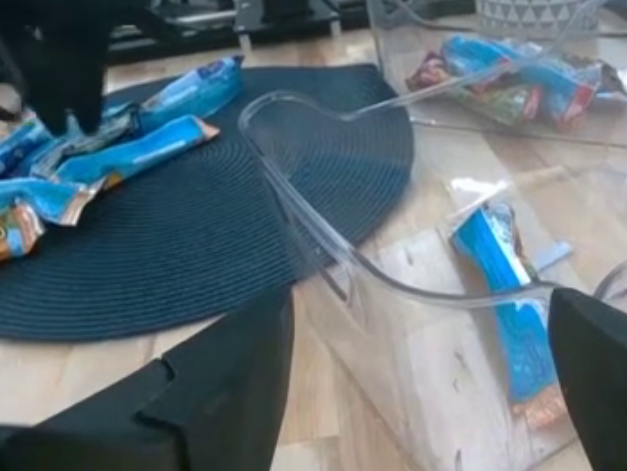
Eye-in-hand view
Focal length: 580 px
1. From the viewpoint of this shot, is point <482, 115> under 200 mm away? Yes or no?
No
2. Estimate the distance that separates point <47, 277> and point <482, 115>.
320 mm
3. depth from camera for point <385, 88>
487 mm
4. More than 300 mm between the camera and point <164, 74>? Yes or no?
Yes
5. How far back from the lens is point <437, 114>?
457 mm
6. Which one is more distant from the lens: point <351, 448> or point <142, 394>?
Point <351, 448>
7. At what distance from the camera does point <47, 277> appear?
366 mm
